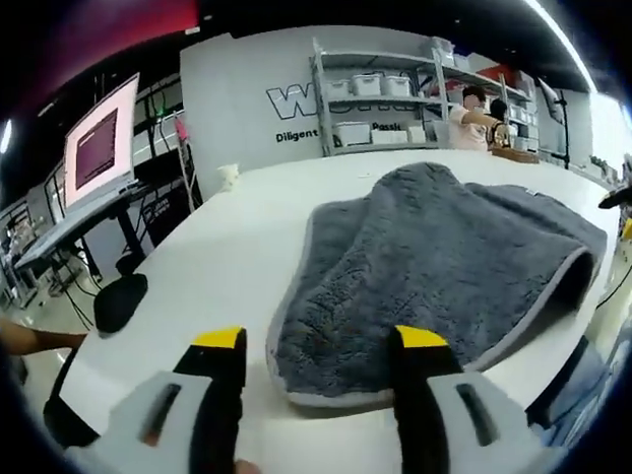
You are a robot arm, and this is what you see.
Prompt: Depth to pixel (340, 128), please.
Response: 2.20 m

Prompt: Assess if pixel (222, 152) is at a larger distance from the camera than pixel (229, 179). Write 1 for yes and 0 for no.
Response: 1

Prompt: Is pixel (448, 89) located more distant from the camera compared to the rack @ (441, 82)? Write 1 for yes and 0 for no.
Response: 1

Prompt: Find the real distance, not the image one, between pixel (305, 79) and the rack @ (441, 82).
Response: 1.74 m

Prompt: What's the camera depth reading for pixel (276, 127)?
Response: 2.44 m

